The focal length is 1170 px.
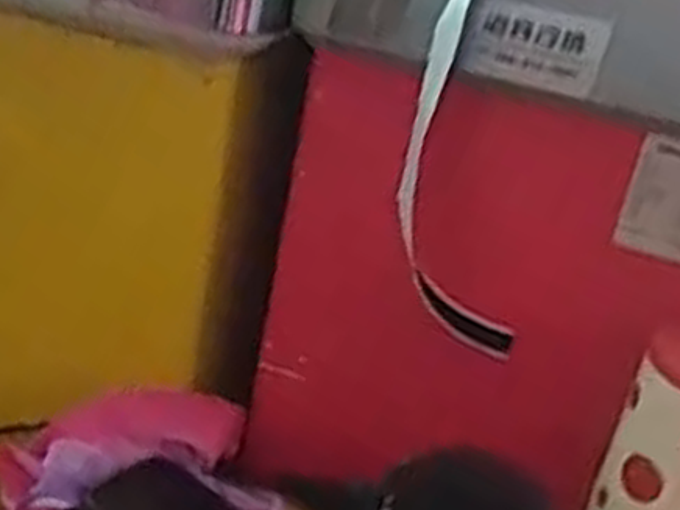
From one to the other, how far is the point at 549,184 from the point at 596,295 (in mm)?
72

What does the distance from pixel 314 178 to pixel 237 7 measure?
0.12 metres

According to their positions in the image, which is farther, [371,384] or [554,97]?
[371,384]

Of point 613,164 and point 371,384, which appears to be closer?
point 613,164

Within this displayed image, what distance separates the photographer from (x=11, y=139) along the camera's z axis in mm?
1377

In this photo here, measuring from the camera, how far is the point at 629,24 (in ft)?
2.14

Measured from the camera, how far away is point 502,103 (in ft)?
2.23

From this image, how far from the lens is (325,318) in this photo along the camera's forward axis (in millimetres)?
808

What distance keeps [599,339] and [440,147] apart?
149 millimetres

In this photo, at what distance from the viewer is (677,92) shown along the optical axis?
0.66 metres

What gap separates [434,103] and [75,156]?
85.5 centimetres

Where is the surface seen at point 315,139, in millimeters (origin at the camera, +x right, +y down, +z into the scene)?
(-18, -72, 754)

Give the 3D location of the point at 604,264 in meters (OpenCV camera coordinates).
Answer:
(0.145, 0.007, 0.709)

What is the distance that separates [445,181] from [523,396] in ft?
0.49

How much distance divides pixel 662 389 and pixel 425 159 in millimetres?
175

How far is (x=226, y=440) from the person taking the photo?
824 mm

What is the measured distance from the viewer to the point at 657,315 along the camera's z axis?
710mm

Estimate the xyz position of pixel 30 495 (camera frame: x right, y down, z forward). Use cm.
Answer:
(-20.5, 16.0, 75.3)

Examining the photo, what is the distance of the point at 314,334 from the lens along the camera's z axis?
32.11 inches

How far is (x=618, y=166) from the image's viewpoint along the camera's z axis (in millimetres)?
691
